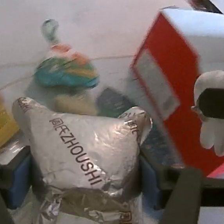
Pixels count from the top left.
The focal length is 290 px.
What is the Euclidean distance between pixel (207, 14) and the silver foil snack bag at (84, 150)?
[A] 258 mm
[B] 181 mm
[C] 368 mm
[D] 524 mm
Answer: C
What distance is pixel (94, 45) from the camera at?
[A] 448 mm
[B] 273 mm
[C] 735 mm
[D] 1205 mm
Answer: A
Estimate how far from the lens pixel (207, 14) is.
[A] 913 mm
[B] 4313 mm
[C] 420 mm
[D] 1984 mm
Answer: C
Find the depth of the red box at (168, 76).
[A] 376 mm
[B] 224 mm
[C] 133 mm
[D] 632 mm
Answer: A
What distance separates pixel (115, 36) from the camera?
[A] 304 mm
[B] 481 mm
Answer: B
Please determine how far apart the red box at (168, 76) and pixel (115, 36) are.
[A] 53 mm
[B] 149 mm
[C] 31 mm
[D] 89 mm
Answer: B
Under 200 mm from the camera, pixel (114, 102)?
[A] Yes
[B] No
Answer: B
How far does the camera sit from pixel (210, 0)?
[A] 504 mm
[B] 2287 mm
[C] 1074 mm
[D] 237 mm
Answer: B
